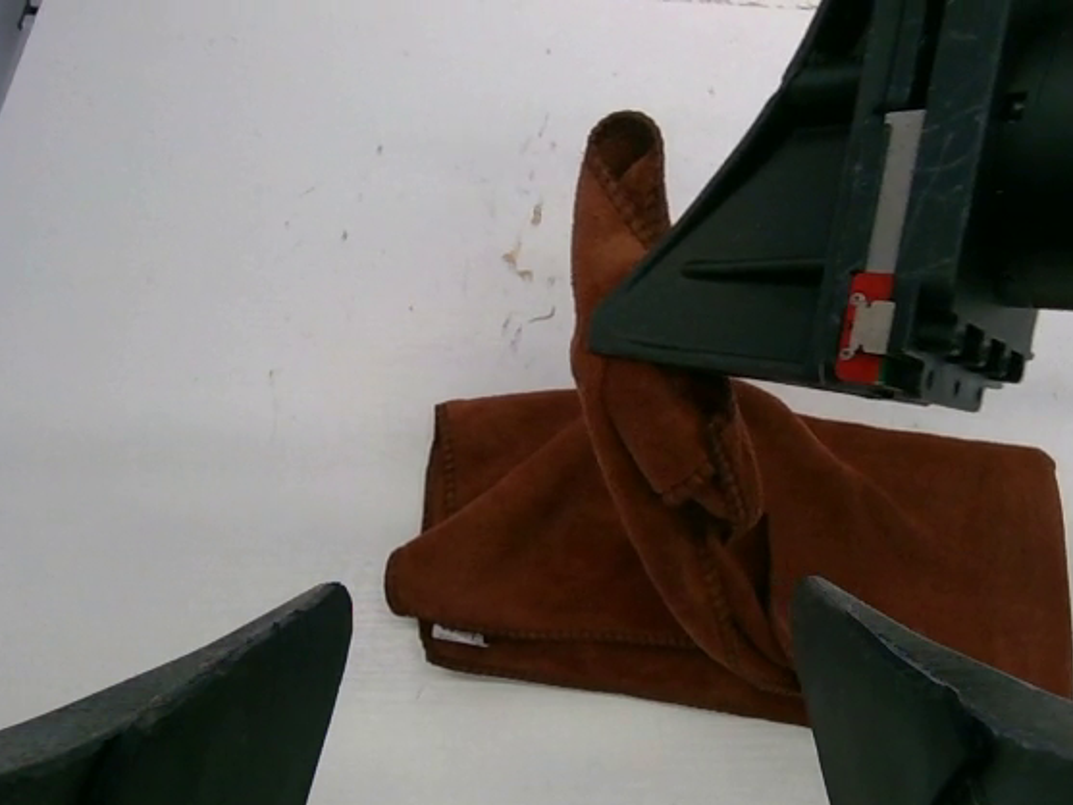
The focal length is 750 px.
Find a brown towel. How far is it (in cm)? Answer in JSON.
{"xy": [628, 480], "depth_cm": 22.1}
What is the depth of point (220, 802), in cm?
9.6
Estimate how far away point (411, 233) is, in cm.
41.6
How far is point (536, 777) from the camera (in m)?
0.32
